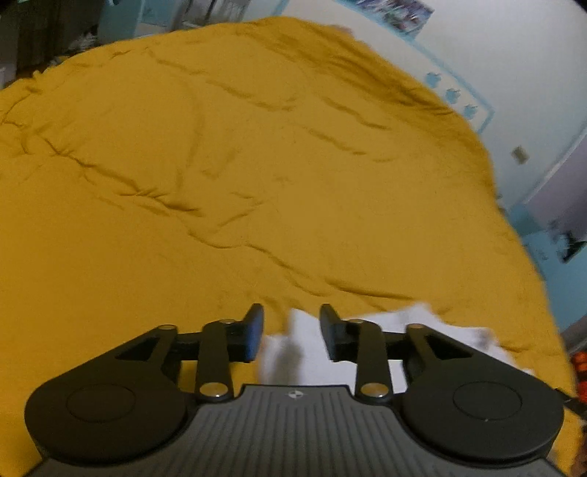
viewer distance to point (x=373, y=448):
4.5cm.
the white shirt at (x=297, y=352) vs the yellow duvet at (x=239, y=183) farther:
The yellow duvet.
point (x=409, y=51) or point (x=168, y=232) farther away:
Point (x=409, y=51).
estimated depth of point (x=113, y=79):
27.5cm.
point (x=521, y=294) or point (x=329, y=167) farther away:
Point (x=521, y=294).
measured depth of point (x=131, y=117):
25.0cm.
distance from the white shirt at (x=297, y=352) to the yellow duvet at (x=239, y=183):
17.9cm.
